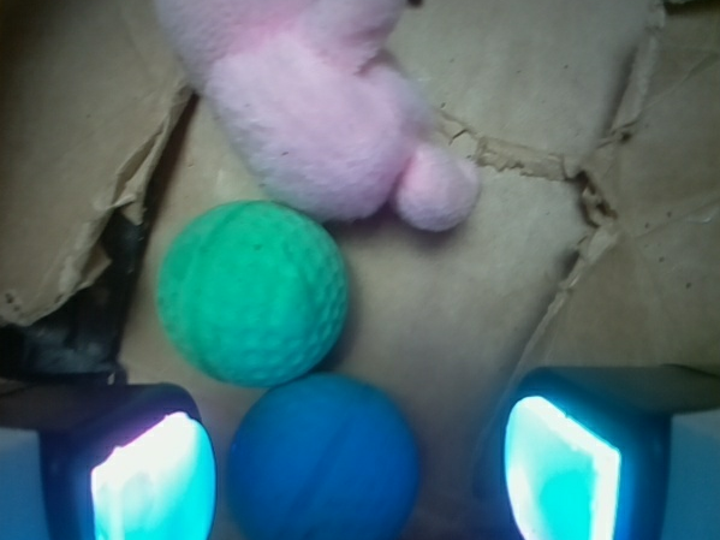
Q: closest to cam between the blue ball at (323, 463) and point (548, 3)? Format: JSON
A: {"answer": "blue ball at (323, 463)"}
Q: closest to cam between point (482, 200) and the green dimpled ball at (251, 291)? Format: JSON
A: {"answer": "green dimpled ball at (251, 291)"}
